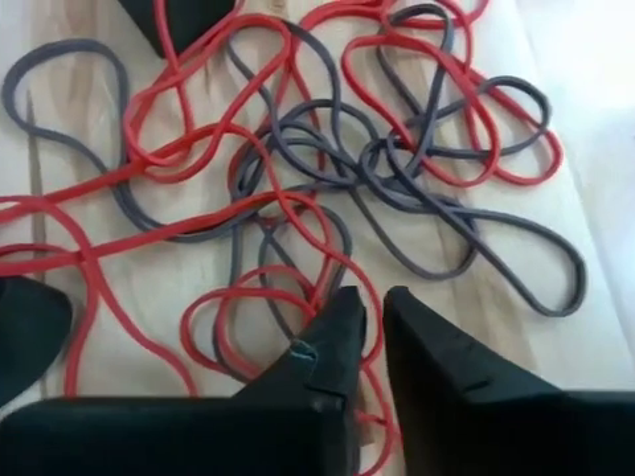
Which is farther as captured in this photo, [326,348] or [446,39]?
[446,39]

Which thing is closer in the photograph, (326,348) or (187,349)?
(326,348)

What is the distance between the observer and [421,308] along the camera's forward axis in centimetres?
9.0

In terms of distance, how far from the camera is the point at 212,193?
0.135 meters

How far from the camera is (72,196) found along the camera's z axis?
0.428ft

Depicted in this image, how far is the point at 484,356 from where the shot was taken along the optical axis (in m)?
0.068

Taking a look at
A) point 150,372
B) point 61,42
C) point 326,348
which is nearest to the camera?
point 326,348

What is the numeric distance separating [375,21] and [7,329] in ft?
0.488

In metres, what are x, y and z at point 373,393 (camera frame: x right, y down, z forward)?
(0.016, 0.045, 0.124)

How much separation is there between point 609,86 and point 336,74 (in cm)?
10.4

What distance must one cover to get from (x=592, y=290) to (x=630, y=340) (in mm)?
20

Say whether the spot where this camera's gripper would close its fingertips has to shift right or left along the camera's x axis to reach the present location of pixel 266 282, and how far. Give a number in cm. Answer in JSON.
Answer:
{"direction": "left", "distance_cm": 3.1}

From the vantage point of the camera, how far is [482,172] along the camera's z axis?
14.4 centimetres

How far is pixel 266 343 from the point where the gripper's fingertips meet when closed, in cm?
3.7

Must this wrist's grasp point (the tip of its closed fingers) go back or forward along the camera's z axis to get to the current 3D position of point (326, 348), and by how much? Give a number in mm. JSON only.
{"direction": "back", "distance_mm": 37}

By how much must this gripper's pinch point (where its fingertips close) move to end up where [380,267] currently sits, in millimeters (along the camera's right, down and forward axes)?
(4, -9, 24)

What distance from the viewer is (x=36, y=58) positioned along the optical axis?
14.1 centimetres

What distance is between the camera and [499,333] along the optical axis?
0.430 feet

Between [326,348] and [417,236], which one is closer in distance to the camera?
[326,348]

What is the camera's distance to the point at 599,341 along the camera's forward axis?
0.133 metres

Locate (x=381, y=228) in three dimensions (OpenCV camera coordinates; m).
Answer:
(0.020, -0.003, 0.135)

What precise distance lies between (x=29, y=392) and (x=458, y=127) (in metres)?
0.152

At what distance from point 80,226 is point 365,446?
0.343 ft

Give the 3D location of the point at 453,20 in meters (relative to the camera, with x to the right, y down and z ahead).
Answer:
(0.051, -0.081, 0.157)

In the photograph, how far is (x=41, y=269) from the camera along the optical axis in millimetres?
125

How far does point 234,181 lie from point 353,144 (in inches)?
1.60

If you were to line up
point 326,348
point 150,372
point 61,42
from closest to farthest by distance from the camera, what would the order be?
point 326,348 → point 150,372 → point 61,42
